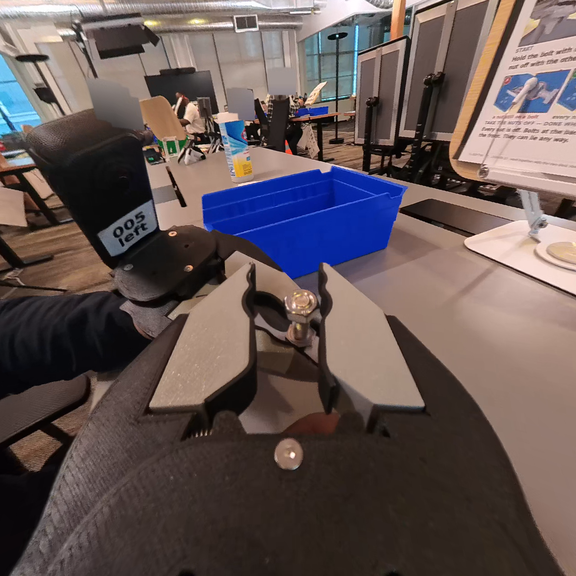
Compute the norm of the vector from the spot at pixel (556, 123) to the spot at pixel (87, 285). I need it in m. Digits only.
2.540
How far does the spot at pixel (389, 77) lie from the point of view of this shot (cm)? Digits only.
87.2
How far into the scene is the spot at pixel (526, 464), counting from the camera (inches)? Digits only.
6.7
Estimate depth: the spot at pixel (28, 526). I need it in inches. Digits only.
10.0
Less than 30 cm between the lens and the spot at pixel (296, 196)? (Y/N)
N
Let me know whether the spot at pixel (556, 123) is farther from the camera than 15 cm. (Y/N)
Y
